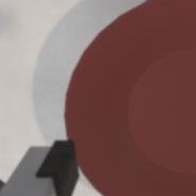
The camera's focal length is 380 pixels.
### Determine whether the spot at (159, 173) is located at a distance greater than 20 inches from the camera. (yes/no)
no

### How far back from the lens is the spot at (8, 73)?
10.4 inches

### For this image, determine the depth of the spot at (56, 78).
10.3 inches

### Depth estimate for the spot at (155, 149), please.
10.5 inches

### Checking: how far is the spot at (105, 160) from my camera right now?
10.4 inches

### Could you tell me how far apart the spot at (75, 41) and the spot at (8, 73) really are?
2.0 inches

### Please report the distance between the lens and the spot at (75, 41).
9.7 inches

